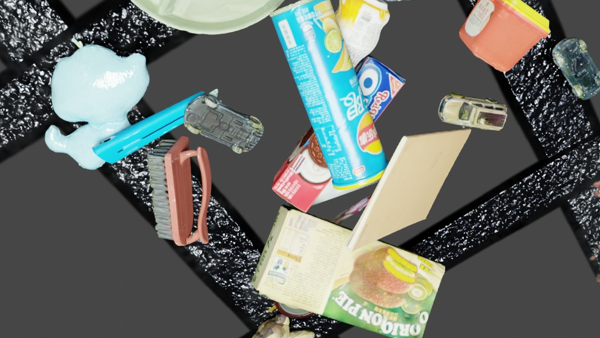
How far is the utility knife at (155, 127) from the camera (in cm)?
67.6
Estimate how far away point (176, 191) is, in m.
0.680
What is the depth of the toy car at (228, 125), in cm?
69.4
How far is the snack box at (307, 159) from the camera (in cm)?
69.8
